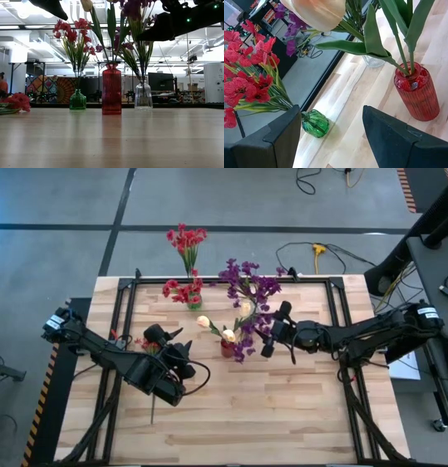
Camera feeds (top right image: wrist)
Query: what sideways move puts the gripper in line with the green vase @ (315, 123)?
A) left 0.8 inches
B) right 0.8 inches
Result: A) left 0.8 inches
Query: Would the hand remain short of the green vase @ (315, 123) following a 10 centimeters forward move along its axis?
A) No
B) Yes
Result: B) Yes
